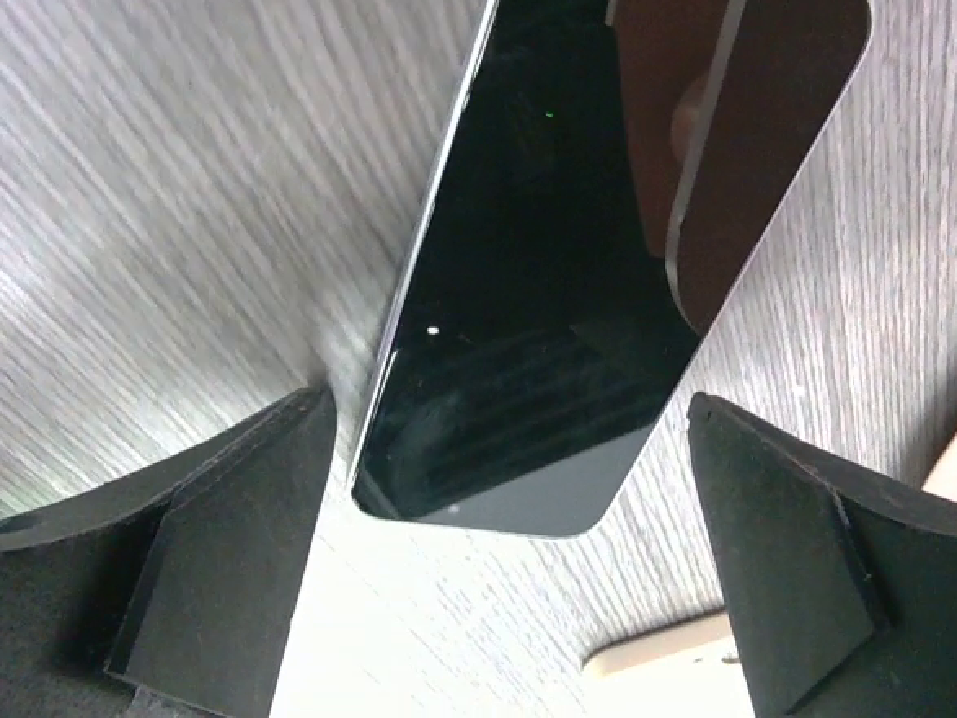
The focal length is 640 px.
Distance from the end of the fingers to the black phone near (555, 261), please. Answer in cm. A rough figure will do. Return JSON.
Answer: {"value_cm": 4}
